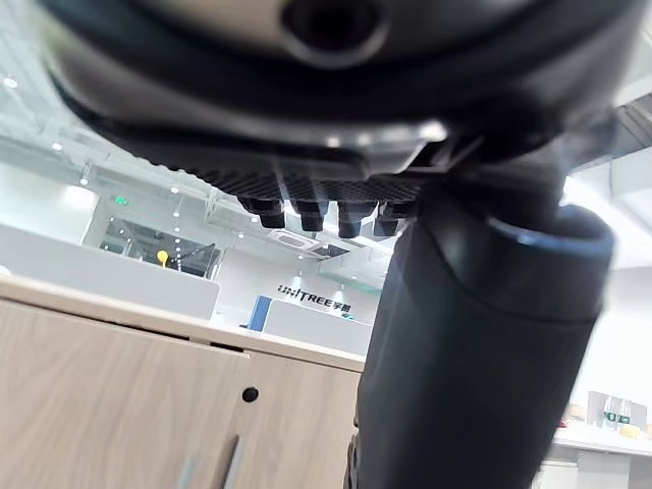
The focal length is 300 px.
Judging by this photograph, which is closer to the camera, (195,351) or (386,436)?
(386,436)

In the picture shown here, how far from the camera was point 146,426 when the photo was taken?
0.365m

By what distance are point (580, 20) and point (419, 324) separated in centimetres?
4.7

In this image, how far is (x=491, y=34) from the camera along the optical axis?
1.45 inches

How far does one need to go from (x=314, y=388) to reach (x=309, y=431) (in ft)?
0.199

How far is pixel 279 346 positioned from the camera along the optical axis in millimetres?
448

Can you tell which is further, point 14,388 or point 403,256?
point 14,388

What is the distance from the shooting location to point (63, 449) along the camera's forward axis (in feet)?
1.066

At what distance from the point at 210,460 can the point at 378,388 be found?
0.438 metres

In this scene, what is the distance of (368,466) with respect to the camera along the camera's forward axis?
7.1 centimetres

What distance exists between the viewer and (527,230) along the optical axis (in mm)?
47

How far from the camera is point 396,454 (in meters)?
0.062

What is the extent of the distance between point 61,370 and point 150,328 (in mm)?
92

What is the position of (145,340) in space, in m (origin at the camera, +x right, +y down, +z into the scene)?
(-0.238, 0.099, 0.373)

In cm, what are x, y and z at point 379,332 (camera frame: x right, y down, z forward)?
(0.9, 1.7, 7.0)

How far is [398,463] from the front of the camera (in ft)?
0.205

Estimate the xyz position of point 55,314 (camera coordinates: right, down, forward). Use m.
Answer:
(-0.317, 0.060, 0.337)

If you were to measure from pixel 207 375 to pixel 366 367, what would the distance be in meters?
0.392

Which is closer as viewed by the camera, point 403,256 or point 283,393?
point 403,256

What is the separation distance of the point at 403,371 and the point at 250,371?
0.413 m

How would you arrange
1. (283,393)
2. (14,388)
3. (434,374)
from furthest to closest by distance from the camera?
(283,393) → (14,388) → (434,374)

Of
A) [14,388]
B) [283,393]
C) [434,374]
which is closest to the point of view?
[434,374]

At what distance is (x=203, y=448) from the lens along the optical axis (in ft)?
1.281
